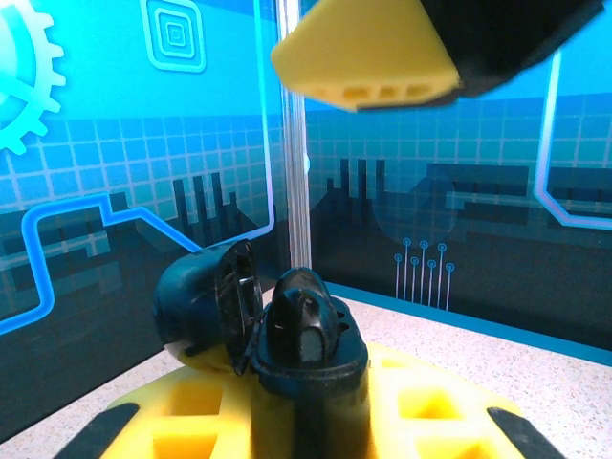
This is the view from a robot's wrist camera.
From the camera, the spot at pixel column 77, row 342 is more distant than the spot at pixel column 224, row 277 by 47.9 centimetres.
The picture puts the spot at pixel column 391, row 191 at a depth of 78.0 centimetres.
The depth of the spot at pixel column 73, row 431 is 49.3 centimetres.
